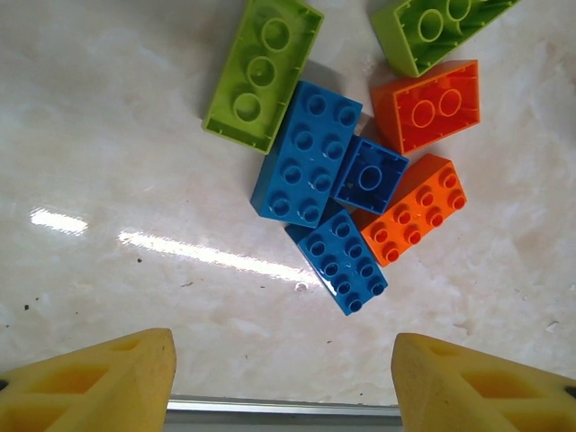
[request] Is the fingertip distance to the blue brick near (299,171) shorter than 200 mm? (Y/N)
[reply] Y.
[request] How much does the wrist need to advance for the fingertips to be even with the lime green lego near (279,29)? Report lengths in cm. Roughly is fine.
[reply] 10 cm along the approach axis.
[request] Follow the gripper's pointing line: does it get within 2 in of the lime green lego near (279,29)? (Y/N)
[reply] N.
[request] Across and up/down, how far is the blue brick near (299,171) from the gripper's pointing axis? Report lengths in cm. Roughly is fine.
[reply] It's 1 cm to the right and 2 cm up in the gripper's frame.
